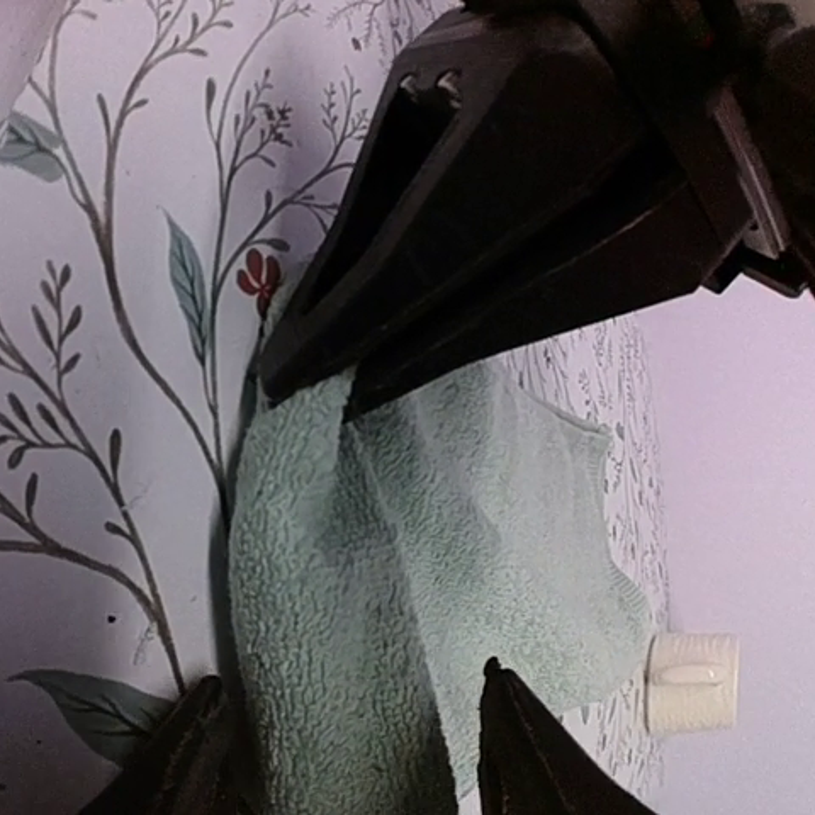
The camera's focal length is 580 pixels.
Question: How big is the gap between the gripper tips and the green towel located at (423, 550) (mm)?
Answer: 49 mm

